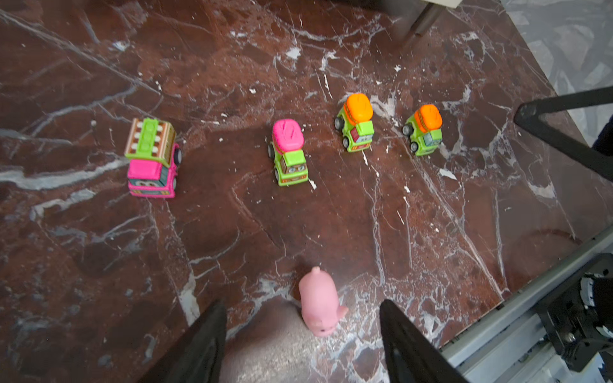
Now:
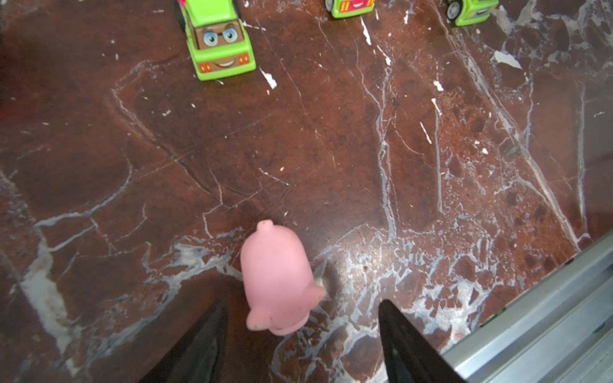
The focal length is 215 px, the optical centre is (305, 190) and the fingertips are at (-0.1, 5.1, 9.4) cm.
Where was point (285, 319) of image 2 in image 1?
[326, 326]
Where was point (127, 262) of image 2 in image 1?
[233, 288]
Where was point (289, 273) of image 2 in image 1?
[329, 297]
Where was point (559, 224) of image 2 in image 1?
[488, 280]
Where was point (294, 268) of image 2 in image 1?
[331, 295]
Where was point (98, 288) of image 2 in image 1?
[217, 302]
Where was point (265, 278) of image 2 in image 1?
[317, 298]
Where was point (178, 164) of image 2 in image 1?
[263, 231]
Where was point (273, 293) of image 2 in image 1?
[321, 308]
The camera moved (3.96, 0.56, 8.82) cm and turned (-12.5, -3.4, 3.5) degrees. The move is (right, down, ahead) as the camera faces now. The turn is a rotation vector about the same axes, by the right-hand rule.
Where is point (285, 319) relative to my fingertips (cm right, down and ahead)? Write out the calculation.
Same point in image 1: (326, 326)
Lens distortion: small
With the camera's turn undone = (326, 326) rotated by (12.5, 3.4, -3.5) degrees = (342, 267)
Disparity in x = 342 - 285 = 57 px
Pixels from centre = 342 - 305 = 37 px
Depth = (focal length * move right - pixels from centre * move ahead) / disparity = (215 * 3.96 - 37 * 8.82) / 57 = (851.4 - 326.34) / 57 = 525.06 / 57 = 9.2 cm
Right of the camera ~ -0.8 cm
Down from the camera ~ 5.1 cm
From the fingertips = (right, down, depth) - fingertips = (-0.8, 5.1, 9.2) - (-0.1, 5.1, 9.4) = (-0.7, 0.0, -0.2) cm
Between the fingers? yes
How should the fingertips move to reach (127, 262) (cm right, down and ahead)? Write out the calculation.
Same point in image 1: (233, 288)
Lens distortion: small
With the camera's turn undone = (233, 288) rotated by (12.5, 3.4, -3.5) degrees = (256, 238)
Disparity in x = 256 - 127 = 129 px
Pixels from centre = 256 - 305 = -49 px
Depth = (focal length * move right - pixels from centre * move ahead) / disparity = (215 * 3.96 - (-49) * 8.82) / 129 = (851.4 - (-432.18)) / 129 = 1283.58 / 129 = 10.0 cm
Right of the camera ~ -8.3 cm
Down from the camera ~ 3.1 cm
From the fingertips = (right, down, depth) - fingertips = (-8.3, 3.1, 10.0) - (-0.1, 5.1, 9.4) = (-8.2, -2.0, 0.6) cm
Between the fingers? no
